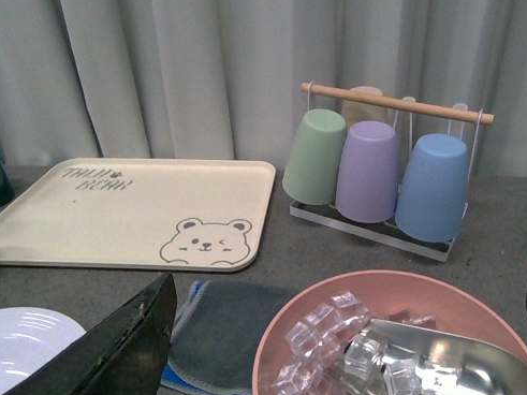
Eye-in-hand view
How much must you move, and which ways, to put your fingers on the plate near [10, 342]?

You'd move 0.297 m left, 0.266 m down and 0.203 m forward.

